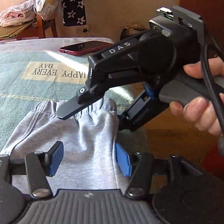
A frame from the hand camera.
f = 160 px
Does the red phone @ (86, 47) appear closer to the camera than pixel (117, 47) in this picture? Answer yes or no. no
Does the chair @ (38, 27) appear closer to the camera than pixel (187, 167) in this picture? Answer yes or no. no
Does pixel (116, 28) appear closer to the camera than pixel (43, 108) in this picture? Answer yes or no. no
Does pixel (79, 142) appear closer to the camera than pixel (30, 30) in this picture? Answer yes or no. yes
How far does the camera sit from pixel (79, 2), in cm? 81.5 cm
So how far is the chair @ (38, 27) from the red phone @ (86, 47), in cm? 69.8 cm
